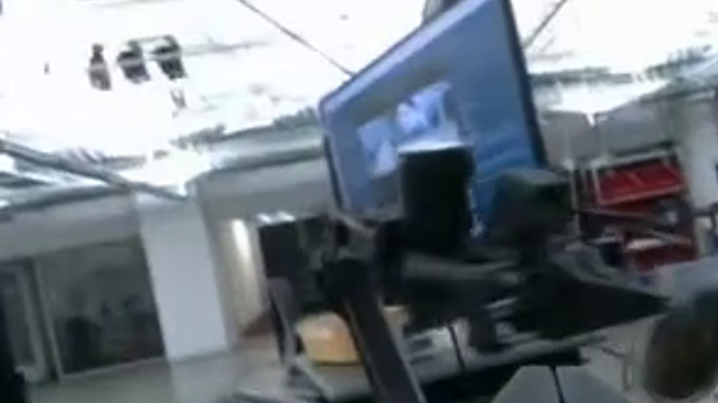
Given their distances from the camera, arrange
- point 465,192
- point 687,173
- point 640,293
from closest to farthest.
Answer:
point 640,293 → point 465,192 → point 687,173

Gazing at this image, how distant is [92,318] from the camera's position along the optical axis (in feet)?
16.103

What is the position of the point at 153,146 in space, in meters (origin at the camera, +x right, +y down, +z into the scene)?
(-1.196, -0.319, 5.004)

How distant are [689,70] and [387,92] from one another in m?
3.975

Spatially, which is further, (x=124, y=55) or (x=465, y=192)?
(x=124, y=55)

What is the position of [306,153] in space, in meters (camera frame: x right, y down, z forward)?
(-0.303, -0.286, 4.999)

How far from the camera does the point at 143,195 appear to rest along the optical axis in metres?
4.991

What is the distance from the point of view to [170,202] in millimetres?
4991

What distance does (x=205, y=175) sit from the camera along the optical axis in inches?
196.74

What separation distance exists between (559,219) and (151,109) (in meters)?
4.710

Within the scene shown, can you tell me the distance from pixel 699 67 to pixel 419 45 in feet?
13.412

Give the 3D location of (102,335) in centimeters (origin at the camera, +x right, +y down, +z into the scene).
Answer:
(-149.3, 80.0, 490.8)

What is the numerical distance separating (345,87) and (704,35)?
395.1 centimetres

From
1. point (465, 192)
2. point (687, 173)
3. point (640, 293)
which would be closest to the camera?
point (640, 293)

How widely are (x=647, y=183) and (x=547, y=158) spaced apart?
158.36 inches

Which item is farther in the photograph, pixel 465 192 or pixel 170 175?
pixel 170 175

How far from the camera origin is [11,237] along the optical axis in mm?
4965

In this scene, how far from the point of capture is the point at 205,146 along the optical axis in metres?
5.010

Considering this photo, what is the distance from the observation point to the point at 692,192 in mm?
4776

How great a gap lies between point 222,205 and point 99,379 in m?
1.236

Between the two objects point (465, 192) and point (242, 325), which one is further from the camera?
point (242, 325)

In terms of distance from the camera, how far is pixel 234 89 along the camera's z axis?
16.514 ft

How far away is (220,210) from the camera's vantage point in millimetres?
5049
